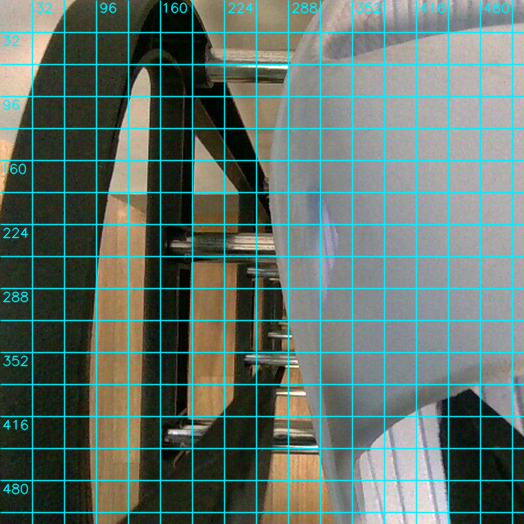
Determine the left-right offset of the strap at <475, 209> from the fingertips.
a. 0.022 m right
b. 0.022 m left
a

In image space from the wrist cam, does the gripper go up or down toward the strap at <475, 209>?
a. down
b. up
b

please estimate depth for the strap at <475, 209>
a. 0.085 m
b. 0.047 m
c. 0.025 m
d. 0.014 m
a

